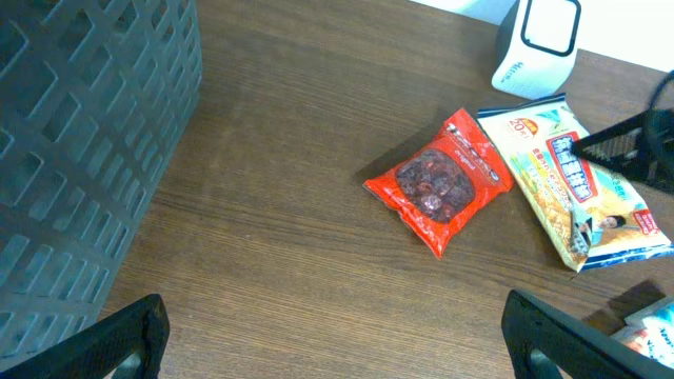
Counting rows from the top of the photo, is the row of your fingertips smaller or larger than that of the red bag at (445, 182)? larger
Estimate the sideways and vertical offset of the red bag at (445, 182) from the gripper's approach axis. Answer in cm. right 12.1, then down 8.9
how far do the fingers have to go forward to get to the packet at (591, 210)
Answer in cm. 27.3
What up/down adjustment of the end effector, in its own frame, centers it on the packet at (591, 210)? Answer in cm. down 12.1
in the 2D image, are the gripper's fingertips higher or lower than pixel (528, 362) higher
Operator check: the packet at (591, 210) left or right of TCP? right
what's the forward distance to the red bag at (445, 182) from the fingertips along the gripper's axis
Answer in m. 0.278
